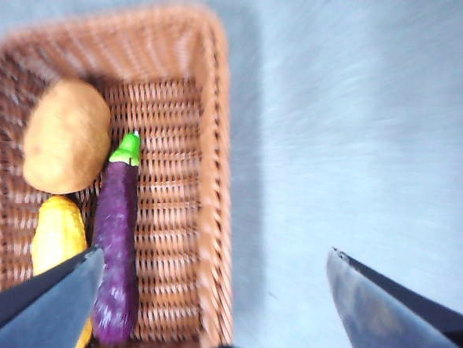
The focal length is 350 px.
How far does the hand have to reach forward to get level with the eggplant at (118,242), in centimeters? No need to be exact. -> 12 cm
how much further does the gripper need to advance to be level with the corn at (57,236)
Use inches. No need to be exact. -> 5 in
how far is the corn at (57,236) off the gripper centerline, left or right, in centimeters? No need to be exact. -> Left 13 cm
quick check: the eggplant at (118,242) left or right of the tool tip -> Left
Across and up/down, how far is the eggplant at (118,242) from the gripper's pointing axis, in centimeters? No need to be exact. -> Left 8 cm / down 6 cm
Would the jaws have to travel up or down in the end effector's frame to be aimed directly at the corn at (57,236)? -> Down
